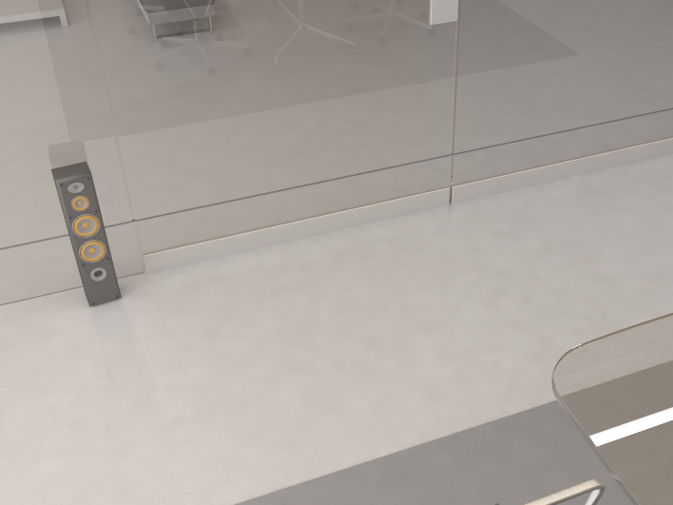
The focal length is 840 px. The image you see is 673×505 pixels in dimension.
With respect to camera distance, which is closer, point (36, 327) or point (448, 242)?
point (36, 327)

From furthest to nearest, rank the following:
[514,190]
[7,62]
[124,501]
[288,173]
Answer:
[514,190] → [288,173] → [7,62] → [124,501]

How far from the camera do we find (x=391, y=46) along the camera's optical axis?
4112mm

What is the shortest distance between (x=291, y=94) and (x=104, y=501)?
201 cm

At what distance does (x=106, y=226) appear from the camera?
4139mm

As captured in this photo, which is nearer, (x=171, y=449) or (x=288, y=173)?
(x=171, y=449)

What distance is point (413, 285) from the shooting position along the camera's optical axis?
4174 millimetres

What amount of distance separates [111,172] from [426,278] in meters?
1.59

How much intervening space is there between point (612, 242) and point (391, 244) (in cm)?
118

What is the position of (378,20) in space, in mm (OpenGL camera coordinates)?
(202, 1102, -4015)

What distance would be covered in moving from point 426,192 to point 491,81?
701mm

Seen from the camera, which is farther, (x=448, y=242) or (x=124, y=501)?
(x=448, y=242)

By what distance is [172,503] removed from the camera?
3.17 m

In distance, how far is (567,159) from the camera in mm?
4899

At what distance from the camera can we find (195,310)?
4.09 metres

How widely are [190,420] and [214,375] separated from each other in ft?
0.90

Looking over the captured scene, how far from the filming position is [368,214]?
4609 mm

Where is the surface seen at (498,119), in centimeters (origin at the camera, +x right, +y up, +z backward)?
(89, 73, -457)

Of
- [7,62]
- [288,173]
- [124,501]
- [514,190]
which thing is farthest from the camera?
[514,190]

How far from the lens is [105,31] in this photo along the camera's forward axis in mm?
3629

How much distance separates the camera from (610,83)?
15.4 ft

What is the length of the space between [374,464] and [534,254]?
163cm

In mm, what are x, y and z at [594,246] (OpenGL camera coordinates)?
(1366, 30, -4386)
